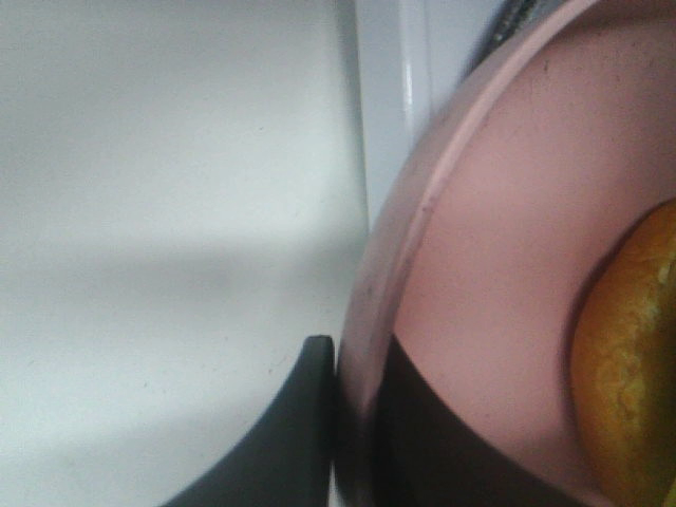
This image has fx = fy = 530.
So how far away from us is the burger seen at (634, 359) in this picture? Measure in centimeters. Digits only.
13.6
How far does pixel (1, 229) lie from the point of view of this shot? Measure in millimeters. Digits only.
149
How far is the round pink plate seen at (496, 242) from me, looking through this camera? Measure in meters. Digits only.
0.138
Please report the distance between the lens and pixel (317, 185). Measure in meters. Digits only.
0.181
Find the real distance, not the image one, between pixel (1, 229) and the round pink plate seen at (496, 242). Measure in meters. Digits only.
0.136
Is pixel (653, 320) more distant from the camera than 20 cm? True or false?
false
